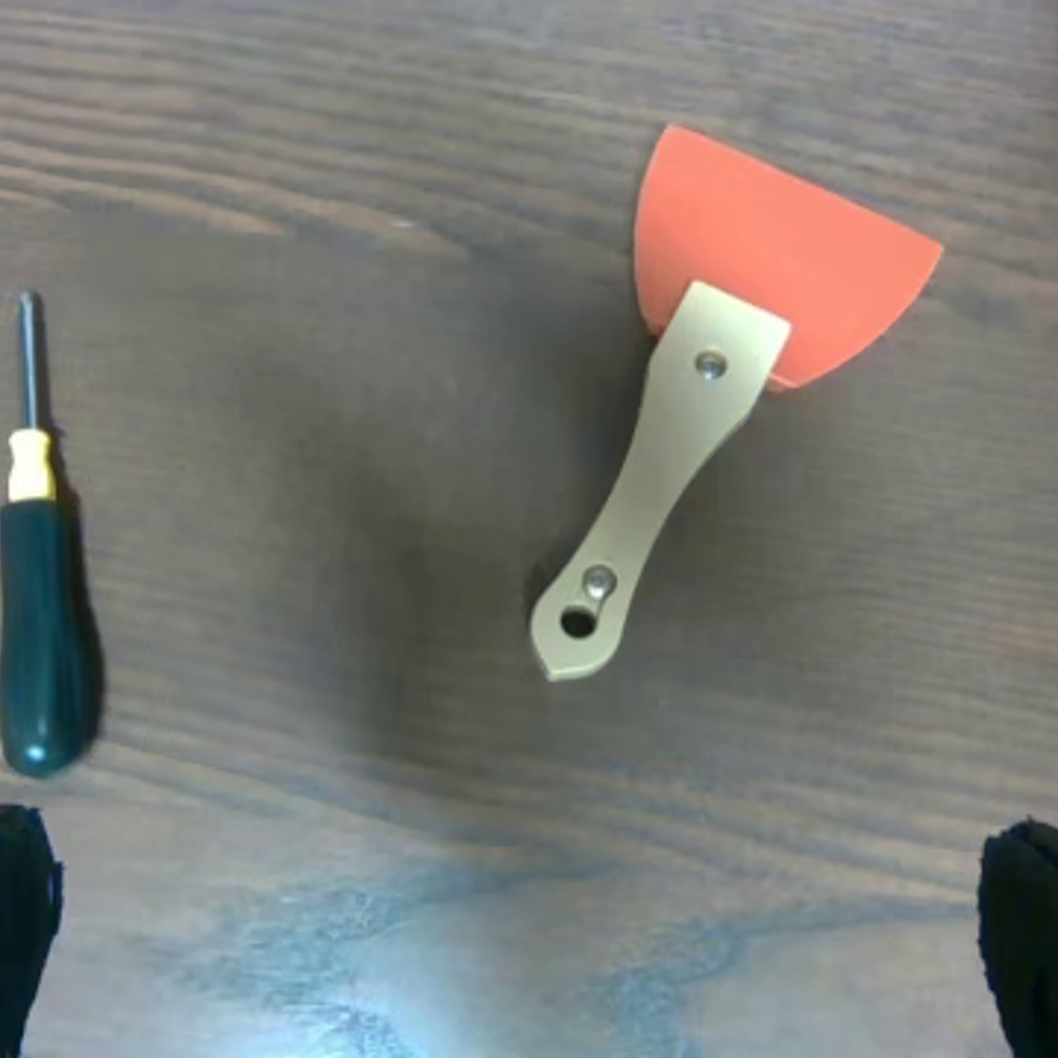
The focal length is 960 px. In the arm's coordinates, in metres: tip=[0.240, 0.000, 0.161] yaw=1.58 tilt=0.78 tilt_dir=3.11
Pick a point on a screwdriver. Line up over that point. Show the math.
Screwdriver: at (42, 677)
Spot straight below the gripper: (496, 856)
Offset right in the picture ≈ -0.122 m
Offset up in the picture ≈ 0.044 m
Picture right, in the arm's axes = (cos(yaw), sin(yaw)) = (cos(1.58), sin(1.58)) = (-0.009, 1.000)
Picture up, in the arm's axes = (-sin(yaw), cos(yaw)) = (-1.000, -0.009)
Move = offset right × picture right + offset up × picture up = -0.122 × (-0.009, 1.000) + 0.044 × (-1.000, -0.009) = (-0.043, -0.122) m
Goal = tip + move = (0.240, 0.000) + (-0.043, -0.122) = (0.197, -0.122) m
Distance to move = √((-0.043)² + (-0.122)²) = 0.129 m
Already lined up (within 0.02 m)? 0.129 ≥ 0.02, so no
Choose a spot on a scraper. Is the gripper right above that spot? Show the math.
Scraper: at (783, 274)
Spot straight below the gripper: (496, 856)
Offset right in the picture ≈ 0.088 m
Offset up in the picture ≈ 0.174 m
Picture right, in the arm's axes = (cos(yaw), sin(yaw)) = (cos(1.58), sin(1.58)) = (-0.009, 1.000)
Picture up, in the arm's axes = (-sin(yaw), cos(yaw)) = (-1.000, -0.009)
Move = offset right × picture right + offset up × picture up = 0.088 × (-0.009, 1.000) + 0.174 × (-1.000, -0.009) = (-0.175, 0.086) m
Goal = tip + move = (0.240, 0.000) + (-0.175, 0.086) = (0.065, 0.086) m
Distance to move = √((-0.175)² + 0.086²) = 0.195 m
Lined up (within 0.02 m)? 0.195 ≥ 0.02, so no
